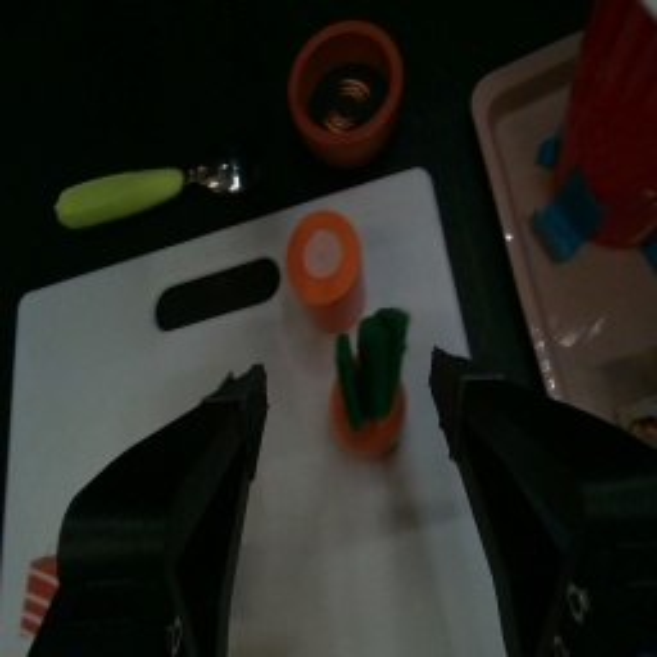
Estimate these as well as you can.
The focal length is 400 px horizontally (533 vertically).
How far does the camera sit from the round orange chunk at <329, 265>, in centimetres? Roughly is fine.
It's 19 centimetres away.
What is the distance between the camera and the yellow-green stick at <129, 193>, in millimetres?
Roughly 260 millimetres.
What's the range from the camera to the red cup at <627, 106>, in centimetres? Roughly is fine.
It's 15 centimetres away.
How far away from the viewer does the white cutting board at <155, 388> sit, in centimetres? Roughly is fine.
It's roughly 24 centimetres from the lens.
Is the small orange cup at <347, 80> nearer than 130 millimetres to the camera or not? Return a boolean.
false
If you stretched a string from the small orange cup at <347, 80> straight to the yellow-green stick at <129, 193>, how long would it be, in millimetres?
It's about 151 millimetres.
